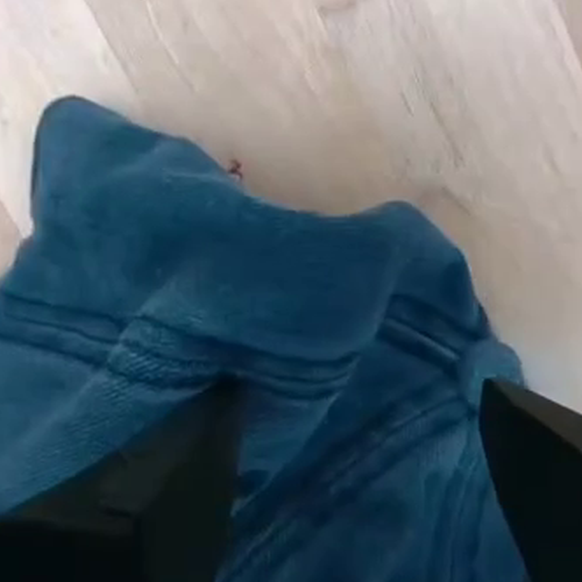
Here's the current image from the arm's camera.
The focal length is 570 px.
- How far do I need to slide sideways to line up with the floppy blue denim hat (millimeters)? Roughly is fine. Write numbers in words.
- Left thirty-seven millimetres
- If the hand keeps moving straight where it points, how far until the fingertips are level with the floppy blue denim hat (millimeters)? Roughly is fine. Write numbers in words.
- Seventeen millimetres
